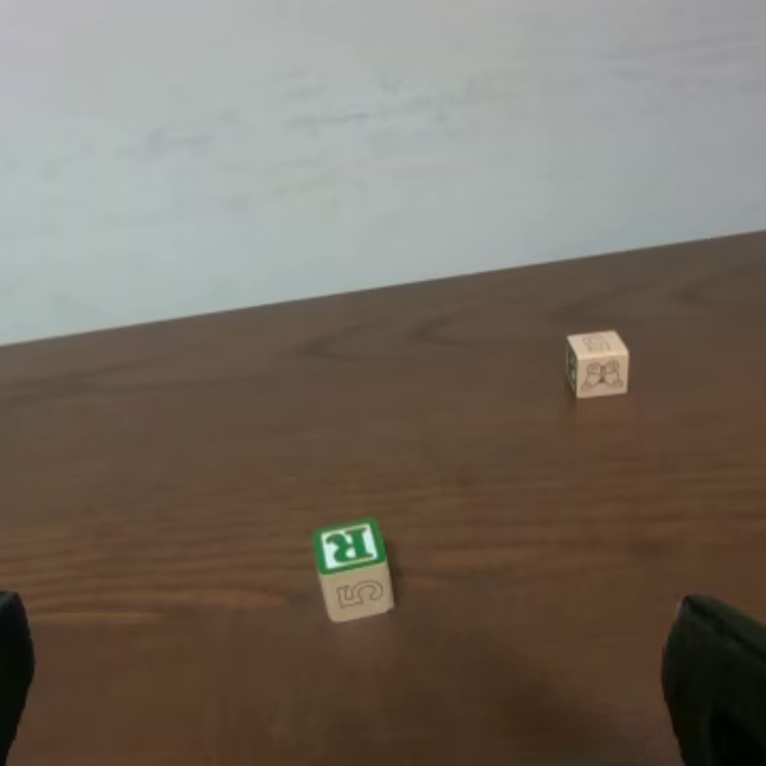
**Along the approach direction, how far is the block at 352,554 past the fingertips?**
approximately 0.167 metres

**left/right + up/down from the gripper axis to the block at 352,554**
0.005 metres right and 0.127 metres down

